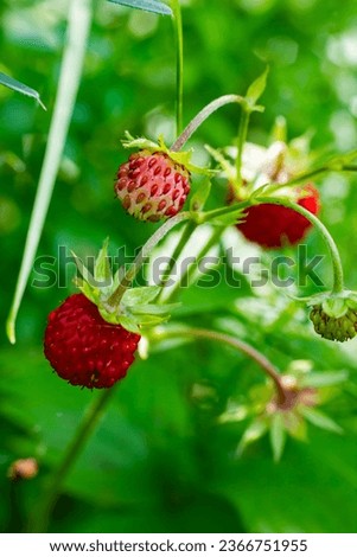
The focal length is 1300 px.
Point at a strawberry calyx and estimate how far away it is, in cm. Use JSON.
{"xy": [129, 300], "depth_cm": 15.9}
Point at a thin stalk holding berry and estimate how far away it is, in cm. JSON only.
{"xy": [234, 345], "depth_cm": 18.4}
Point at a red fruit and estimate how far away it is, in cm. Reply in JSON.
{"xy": [87, 345], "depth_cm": 15.7}
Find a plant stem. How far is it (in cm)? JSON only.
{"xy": [68, 463], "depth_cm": 19.4}
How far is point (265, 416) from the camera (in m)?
0.197
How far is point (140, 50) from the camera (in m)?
0.239
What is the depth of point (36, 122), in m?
0.215
